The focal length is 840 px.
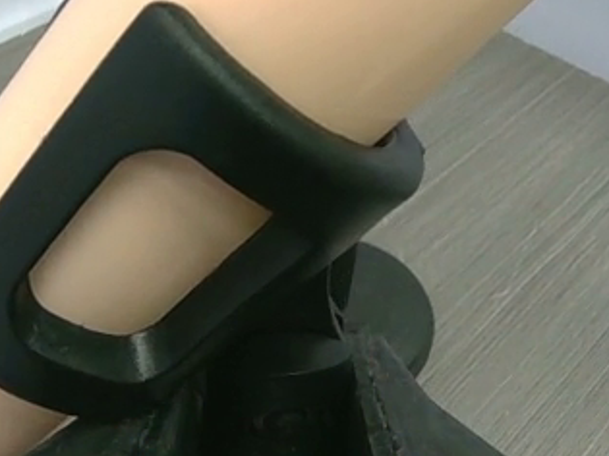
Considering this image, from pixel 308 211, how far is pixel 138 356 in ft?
0.081

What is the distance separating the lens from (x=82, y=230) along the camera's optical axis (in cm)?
8.3

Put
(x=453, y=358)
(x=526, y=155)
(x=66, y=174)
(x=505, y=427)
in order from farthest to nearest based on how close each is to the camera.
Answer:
1. (x=526, y=155)
2. (x=453, y=358)
3. (x=505, y=427)
4. (x=66, y=174)

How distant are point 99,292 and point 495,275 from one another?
43.2cm

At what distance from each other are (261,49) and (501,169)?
1.661 feet

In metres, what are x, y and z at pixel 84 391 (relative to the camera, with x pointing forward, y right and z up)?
(0.087, -0.023, -0.017)

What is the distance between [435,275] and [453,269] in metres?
0.012

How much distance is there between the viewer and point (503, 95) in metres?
0.625

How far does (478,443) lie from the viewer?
94 millimetres

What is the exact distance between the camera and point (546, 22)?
680 mm

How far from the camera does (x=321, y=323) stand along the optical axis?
0.115 meters

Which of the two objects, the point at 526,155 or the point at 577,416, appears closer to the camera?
the point at 577,416

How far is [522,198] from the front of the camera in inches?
21.47

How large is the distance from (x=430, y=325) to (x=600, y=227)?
0.153m

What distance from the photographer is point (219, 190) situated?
0.080m

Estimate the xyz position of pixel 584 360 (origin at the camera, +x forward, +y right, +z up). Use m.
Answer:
(0.455, 0.152, -0.072)

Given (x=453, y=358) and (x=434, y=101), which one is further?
(x=434, y=101)

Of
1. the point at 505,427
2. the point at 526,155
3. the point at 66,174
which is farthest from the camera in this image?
the point at 526,155

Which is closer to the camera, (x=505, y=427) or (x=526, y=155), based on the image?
(x=505, y=427)

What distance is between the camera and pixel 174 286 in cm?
8.6

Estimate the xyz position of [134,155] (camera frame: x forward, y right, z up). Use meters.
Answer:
(0.079, -0.016, 0.007)

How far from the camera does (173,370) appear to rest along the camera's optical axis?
0.291ft

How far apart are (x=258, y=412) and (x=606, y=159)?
51.9 centimetres
